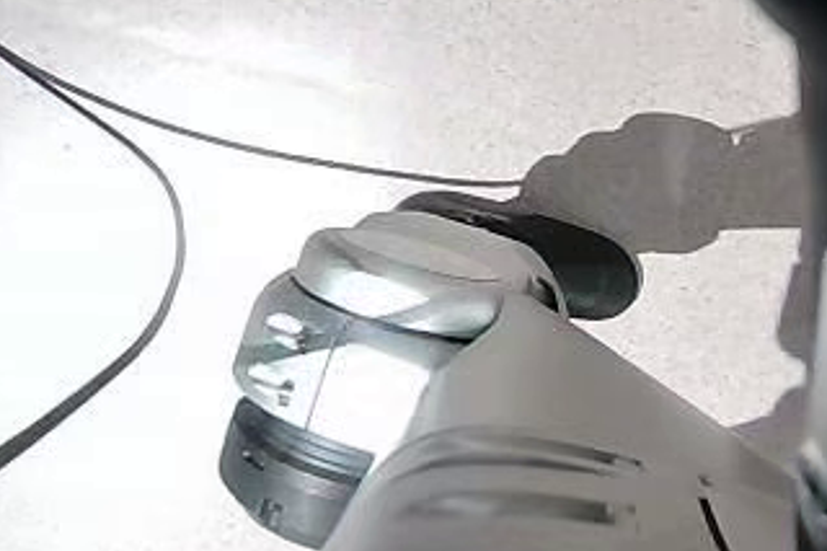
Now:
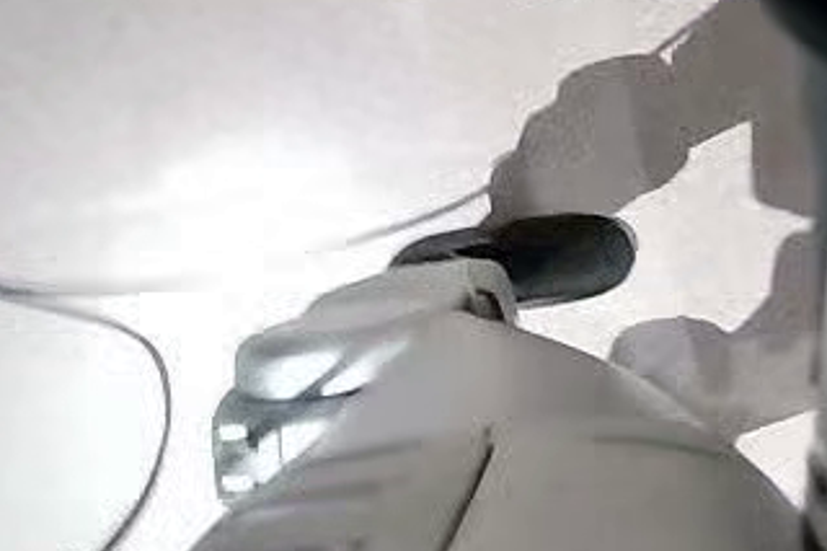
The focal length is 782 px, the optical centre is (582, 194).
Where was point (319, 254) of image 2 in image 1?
[338, 165]
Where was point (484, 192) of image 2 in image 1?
[516, 183]
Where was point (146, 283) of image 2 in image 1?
[153, 113]
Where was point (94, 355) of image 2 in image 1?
[81, 164]
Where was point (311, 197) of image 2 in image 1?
[356, 109]
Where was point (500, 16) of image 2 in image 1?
[605, 24]
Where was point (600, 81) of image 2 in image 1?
[670, 123]
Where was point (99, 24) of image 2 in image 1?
out of view
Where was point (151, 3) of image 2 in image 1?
out of view
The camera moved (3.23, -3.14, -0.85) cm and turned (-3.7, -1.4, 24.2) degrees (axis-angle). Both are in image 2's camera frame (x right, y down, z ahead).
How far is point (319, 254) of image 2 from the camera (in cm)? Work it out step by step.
Match in image 1: (338, 165)
Lens distortion: small
Without the rotation = (338, 165) rotated by (3.7, 1.4, -24.2) degrees = (357, 214)
Disparity in y = 214 - 254 = -40 px
Pixels from centre = 214 - 194 = 20 px
Depth = (focal length · move down - pixels from centre · move ahead) / disparity = (782 · (-3.14) - 20 · (-0.85)) / (-40) = (-2455.48 - (-17)) / (-40) = -2438.48 / (-40) = 61.0 cm
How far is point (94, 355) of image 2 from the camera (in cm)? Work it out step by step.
Match in image 1: (81, 164)
Lens distortion: too large to triangulate
Depth by eye ≈ 61.6 cm
